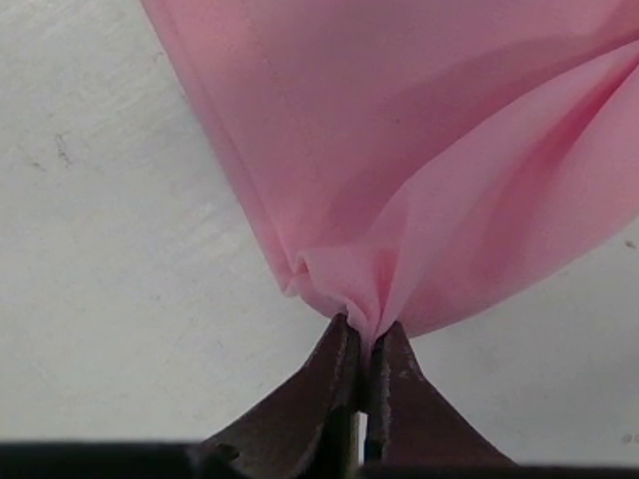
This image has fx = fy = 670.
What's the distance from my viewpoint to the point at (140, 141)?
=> ~178 mm
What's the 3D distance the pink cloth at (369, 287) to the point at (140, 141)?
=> ~71 mm
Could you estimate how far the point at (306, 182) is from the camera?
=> ~184 mm
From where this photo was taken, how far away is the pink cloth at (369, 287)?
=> ~162 mm
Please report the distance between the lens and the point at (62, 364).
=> ~207 mm
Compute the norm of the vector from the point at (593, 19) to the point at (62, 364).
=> ~179 mm
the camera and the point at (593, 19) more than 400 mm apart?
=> no
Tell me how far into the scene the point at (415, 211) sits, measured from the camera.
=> ~182 mm
